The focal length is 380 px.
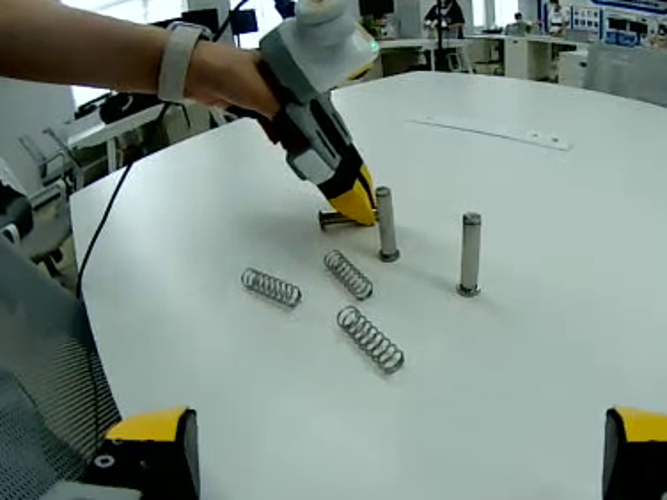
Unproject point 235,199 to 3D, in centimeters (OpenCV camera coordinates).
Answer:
(-12.4, -6.1, 45.5)

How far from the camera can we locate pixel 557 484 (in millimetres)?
124

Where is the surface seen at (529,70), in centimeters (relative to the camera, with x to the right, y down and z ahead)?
(255.7, -247.0, 414.8)

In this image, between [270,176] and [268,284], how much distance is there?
0.252 m

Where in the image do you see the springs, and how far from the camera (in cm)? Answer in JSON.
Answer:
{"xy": [369, 339], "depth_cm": 21.8}

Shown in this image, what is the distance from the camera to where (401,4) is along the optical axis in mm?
5481

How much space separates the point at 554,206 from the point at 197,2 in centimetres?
501.1

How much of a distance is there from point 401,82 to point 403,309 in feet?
3.178

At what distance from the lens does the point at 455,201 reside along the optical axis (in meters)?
0.362

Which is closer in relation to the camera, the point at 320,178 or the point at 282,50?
the point at 282,50

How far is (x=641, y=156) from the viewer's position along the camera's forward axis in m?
0.401

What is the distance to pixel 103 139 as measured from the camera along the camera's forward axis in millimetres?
1769

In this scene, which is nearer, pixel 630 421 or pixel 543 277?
pixel 630 421

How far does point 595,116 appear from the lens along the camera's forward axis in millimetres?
585

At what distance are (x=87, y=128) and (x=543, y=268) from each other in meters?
2.719

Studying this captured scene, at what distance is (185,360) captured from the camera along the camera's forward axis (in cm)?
23.9

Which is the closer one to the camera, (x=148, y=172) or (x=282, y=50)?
(x=282, y=50)

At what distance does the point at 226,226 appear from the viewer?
0.397 metres
